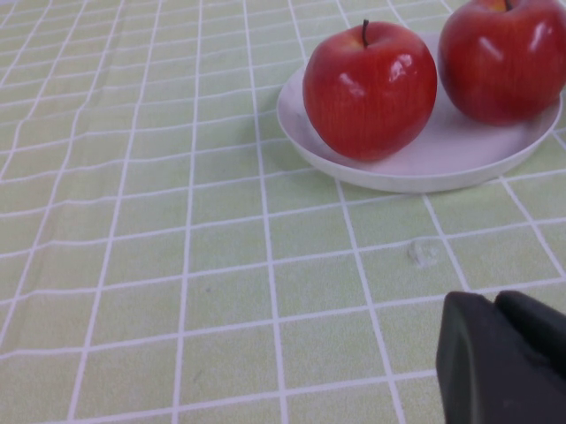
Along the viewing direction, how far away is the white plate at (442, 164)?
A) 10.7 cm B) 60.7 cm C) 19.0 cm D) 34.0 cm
D) 34.0 cm
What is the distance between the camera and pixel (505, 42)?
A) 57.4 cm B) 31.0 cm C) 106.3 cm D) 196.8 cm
B) 31.0 cm
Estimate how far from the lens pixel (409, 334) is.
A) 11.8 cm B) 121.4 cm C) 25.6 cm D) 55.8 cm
C) 25.6 cm
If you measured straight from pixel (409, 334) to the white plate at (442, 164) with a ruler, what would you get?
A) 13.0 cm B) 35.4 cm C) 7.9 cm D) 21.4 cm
A) 13.0 cm
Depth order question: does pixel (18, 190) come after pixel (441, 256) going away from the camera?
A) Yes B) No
A) Yes
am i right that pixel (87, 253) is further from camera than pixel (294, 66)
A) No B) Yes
A) No
